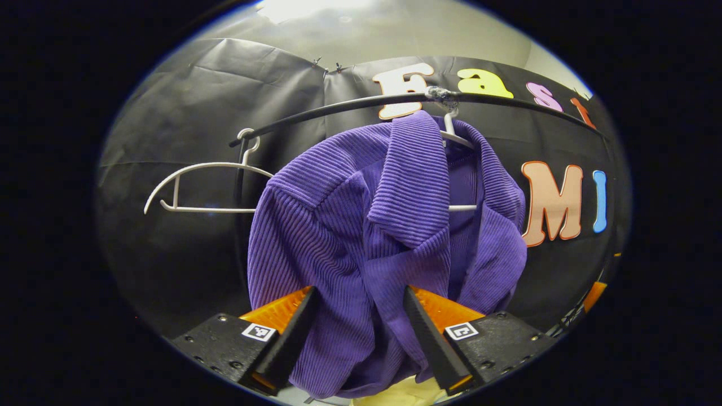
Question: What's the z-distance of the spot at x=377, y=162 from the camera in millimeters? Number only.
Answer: 132

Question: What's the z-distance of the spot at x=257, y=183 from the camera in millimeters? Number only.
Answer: 432

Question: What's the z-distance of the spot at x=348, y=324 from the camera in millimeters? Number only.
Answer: 118

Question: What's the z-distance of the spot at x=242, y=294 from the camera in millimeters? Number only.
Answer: 379

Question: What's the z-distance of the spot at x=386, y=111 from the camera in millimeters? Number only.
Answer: 574

